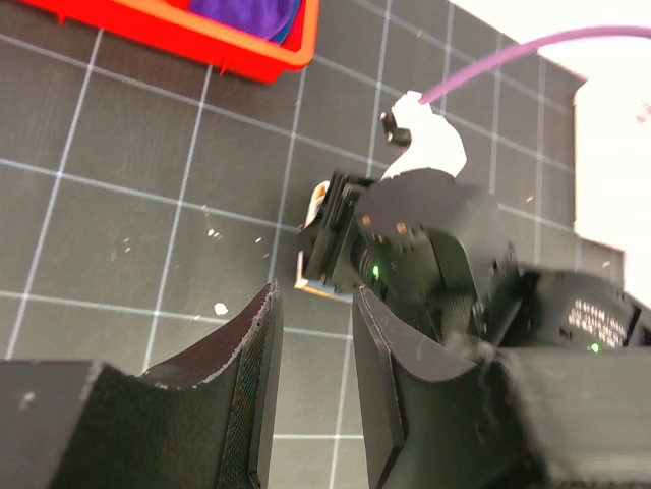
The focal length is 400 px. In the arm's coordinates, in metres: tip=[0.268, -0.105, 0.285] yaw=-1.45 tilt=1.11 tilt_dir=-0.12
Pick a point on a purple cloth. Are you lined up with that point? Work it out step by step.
Purple cloth: at (262, 19)
Where the gripper would land if lowered straight down: (197, 310)
Offset right in the picture ≈ 0.039 m
Offset up in the picture ≈ 0.289 m
Picture right, in the arm's axes = (cos(yaw), sin(yaw)) = (cos(-1.45), sin(-1.45)) = (0.121, -0.993)
Picture up, in the arm's axes = (-sin(yaw), cos(yaw)) = (0.993, 0.121)
Move = offset right × picture right + offset up × picture up = 0.039 × (0.121, -0.993) + 0.289 × (0.993, 0.121) = (0.292, -0.004) m
Target = tip + move = (0.268, -0.105) + (0.292, -0.004) = (0.560, -0.109) m
Length of the move = √(0.292² + (-0.004)²) = 0.292 m
Lined up (within 0.02 m)? 0.292 ≥ 0.02, so no
